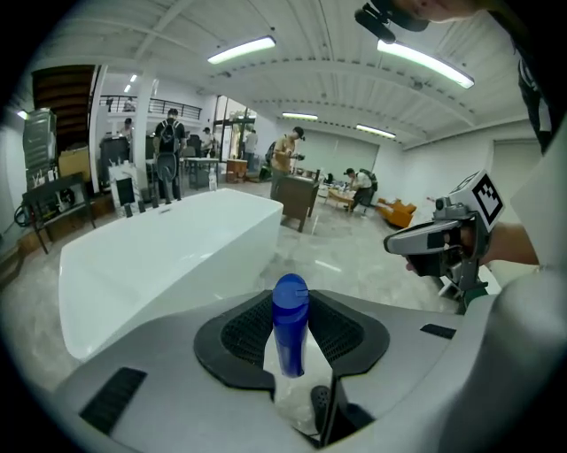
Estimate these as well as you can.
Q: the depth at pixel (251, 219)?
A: 841 mm
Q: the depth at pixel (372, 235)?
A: 2426 mm
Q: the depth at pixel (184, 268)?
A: 407 mm
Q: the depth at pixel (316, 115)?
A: 3352 mm
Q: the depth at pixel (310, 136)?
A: 4843 mm
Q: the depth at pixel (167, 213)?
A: 711 mm
